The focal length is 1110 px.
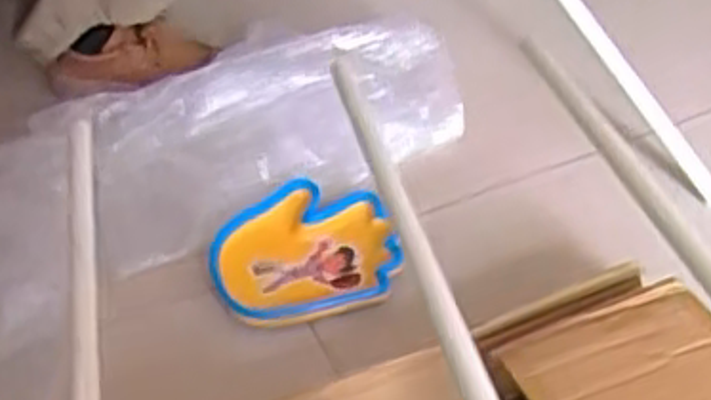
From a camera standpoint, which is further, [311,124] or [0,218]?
[311,124]

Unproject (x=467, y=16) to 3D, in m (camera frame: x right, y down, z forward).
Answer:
(0.149, -0.244, 1.498)

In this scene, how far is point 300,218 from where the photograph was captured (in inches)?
43.25

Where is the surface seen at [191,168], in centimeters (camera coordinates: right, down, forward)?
(-17.0, -3.2, 114.4)

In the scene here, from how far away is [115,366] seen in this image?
3.329ft

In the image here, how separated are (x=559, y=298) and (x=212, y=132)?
0.42 metres

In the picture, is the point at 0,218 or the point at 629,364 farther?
the point at 0,218

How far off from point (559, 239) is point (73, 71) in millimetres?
569

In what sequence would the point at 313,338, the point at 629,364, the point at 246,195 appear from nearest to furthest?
the point at 629,364, the point at 313,338, the point at 246,195

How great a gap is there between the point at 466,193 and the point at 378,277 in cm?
16.8

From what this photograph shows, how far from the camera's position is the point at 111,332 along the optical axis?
1.03m

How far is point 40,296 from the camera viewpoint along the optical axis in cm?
99.4

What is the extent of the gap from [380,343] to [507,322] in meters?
0.12

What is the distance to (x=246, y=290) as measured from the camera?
1.03 m

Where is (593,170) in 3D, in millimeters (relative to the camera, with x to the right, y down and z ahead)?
(242, -29, 1145)

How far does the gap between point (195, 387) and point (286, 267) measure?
146 mm

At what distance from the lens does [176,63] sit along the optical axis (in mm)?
1200

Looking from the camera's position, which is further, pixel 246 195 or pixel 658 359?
pixel 246 195

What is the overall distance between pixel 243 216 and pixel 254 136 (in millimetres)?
103

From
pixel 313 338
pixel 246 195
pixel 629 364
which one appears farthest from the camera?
pixel 246 195

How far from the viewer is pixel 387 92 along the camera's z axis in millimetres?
1225

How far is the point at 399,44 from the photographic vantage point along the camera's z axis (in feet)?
4.06

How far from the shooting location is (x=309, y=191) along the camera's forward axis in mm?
1126
